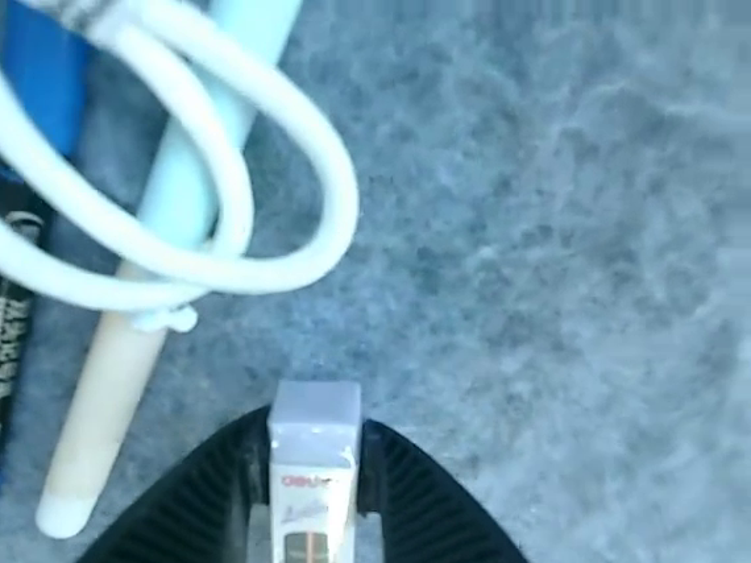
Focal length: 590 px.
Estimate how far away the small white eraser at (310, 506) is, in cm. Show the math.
Physical size ≈ 1.7 cm
Opposite edges: (269, 506), (355, 506)
Size in the image = 355 − 269 = 86 px
Depth = focal length × physical size / size in the image = 590 × 1.7 / 86 = 11.7 cm
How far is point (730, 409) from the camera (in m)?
0.124
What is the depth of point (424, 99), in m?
0.098
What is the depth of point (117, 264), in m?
0.114
